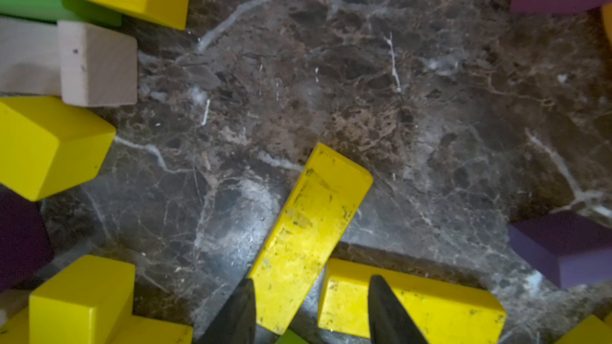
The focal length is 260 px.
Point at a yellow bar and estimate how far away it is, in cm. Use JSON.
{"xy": [334, 182], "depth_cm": 11.9}
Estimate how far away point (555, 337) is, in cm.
14.6
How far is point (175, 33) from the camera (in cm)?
12.3
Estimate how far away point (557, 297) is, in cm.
14.2
